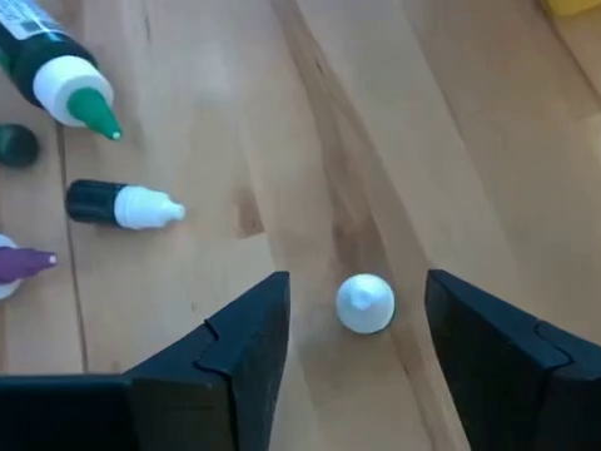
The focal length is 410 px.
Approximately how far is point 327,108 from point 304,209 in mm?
47

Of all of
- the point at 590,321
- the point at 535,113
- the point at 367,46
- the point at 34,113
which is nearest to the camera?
the point at 590,321

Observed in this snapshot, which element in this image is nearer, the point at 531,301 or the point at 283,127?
the point at 531,301

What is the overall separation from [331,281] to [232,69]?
110 mm

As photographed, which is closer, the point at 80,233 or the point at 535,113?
the point at 535,113

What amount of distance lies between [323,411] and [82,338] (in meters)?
0.104

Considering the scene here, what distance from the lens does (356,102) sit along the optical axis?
174 millimetres

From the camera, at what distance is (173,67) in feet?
0.654

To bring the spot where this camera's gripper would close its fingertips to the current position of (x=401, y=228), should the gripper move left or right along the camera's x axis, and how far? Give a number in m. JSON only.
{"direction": "right", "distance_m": 0.021}

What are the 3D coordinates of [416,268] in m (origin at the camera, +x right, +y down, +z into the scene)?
(0.044, 0.016, 0.151)

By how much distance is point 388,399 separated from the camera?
0.142 metres

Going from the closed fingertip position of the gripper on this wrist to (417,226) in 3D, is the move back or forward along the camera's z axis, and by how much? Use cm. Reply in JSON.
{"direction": "forward", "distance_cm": 4.7}

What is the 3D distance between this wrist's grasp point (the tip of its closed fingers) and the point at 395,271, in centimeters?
4.8

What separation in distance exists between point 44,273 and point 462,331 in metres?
0.178

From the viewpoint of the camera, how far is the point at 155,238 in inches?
7.01

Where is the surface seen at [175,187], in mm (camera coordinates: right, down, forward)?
(-54, -17, 182)

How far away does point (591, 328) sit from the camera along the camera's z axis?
0.436 feet

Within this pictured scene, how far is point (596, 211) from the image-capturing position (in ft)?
0.464

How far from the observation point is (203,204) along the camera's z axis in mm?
177

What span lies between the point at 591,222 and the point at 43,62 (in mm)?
227

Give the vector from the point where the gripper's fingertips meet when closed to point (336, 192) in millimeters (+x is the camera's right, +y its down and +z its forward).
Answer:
(-3, -31, 57)

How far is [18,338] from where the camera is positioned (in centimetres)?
18.0

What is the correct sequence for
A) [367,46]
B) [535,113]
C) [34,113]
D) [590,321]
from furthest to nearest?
1. [34,113]
2. [367,46]
3. [535,113]
4. [590,321]

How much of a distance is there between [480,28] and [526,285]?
0.111 meters

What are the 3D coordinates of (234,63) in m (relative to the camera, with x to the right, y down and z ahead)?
(-0.031, -0.076, 0.192)

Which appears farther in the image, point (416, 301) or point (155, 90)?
point (155, 90)

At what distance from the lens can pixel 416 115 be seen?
0.166 meters
